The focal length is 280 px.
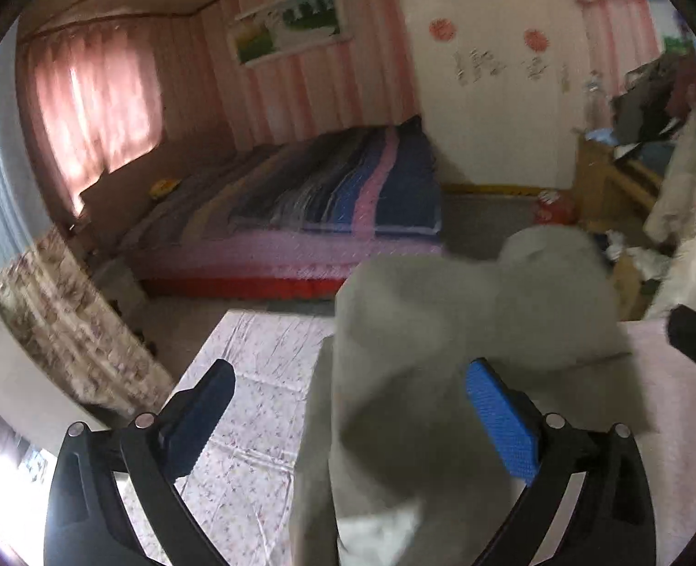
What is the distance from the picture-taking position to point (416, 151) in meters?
1.59

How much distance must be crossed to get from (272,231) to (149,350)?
3.587 ft

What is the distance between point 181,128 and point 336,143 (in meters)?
1.75

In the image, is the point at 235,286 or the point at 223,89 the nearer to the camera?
the point at 235,286

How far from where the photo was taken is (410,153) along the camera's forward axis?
157.2 centimetres

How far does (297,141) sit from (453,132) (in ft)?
5.06

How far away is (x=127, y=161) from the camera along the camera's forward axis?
1.75m

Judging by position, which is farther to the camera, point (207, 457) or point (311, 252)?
point (311, 252)

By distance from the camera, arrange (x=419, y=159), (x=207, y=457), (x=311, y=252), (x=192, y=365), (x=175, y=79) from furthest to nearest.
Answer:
1. (x=175, y=79)
2. (x=419, y=159)
3. (x=311, y=252)
4. (x=192, y=365)
5. (x=207, y=457)

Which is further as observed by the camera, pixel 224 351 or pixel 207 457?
pixel 224 351

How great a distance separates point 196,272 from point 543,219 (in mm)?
2209

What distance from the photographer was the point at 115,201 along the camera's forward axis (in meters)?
1.62

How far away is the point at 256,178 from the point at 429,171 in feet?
3.63

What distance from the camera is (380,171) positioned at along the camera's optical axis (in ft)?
4.46

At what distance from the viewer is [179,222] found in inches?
58.83

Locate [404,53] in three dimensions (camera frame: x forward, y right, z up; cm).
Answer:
(200.9, 53.6, 218.6)

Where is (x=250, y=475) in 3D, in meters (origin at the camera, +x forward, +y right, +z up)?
(0.211, -0.092, -0.181)

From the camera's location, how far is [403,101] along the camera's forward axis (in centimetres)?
236.3

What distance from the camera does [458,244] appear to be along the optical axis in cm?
168.0

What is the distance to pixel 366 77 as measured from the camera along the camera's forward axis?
7.441 ft

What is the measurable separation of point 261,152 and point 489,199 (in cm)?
218.0

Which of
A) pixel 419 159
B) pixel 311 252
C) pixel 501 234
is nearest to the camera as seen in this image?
pixel 311 252

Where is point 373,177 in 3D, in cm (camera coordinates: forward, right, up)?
(129.8, 12.4, 50.7)
